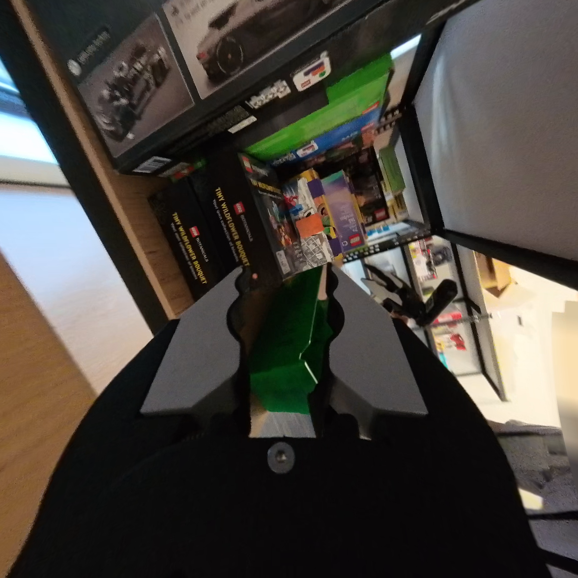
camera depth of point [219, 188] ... 23.7 cm
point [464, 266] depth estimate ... 313.7 cm
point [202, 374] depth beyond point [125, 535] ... 3.1 cm
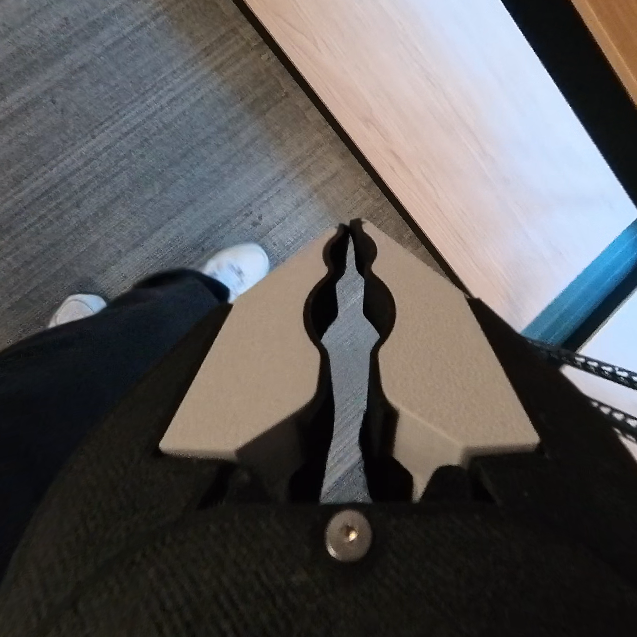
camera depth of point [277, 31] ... 72.4 cm
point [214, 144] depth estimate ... 83.7 cm
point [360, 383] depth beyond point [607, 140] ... 66.6 cm
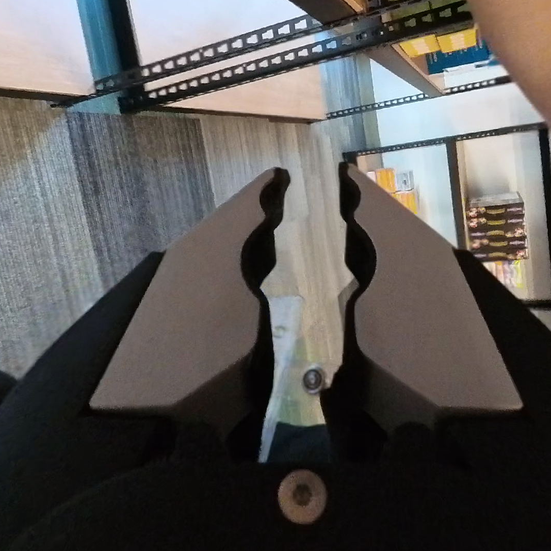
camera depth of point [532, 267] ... 267.1 cm
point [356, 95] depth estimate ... 267.2 cm
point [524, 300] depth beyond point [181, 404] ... 266.7 cm
